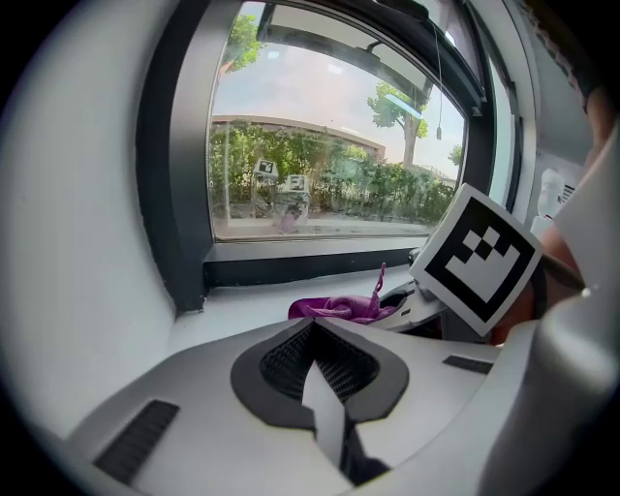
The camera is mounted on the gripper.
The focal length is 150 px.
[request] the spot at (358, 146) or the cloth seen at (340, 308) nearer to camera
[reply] the cloth seen at (340, 308)
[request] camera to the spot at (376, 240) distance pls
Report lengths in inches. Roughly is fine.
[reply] 14 inches
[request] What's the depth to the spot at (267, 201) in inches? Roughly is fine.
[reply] 11 inches
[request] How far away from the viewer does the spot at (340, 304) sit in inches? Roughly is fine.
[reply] 6 inches
